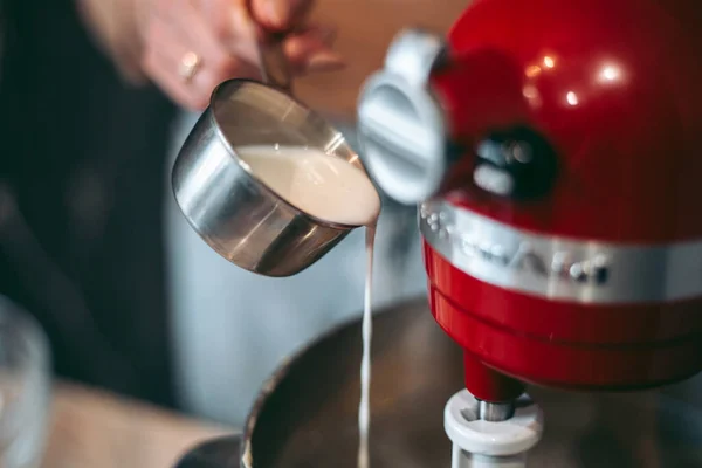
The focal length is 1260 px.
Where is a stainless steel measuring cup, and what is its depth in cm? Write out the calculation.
Pixel: (240, 188)
Edge pixels: (235, 81), (270, 275)
Size in pixels = sqrt((270 - 235)**2 + (275 - 81)**2) = 197 px
Physical size ~ 7.8 cm
Distance = focal length * physical size / size in pixels = 1260 * 7.8 / 197 = 49.9 cm
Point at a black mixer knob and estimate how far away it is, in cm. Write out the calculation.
Pixel: (516, 164)
Edge pixels: (476, 162), (557, 167)
Size in pixels = sqrt((557 - 476)**2 + (167 - 162)**2) = 81 px
Physical size ~ 2.7 cm
Distance = focal length * physical size / size in pixels = 1260 * 2.7 / 81 = 42.0 cm
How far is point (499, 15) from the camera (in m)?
0.442
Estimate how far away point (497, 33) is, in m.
0.436
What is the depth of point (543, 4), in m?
0.436
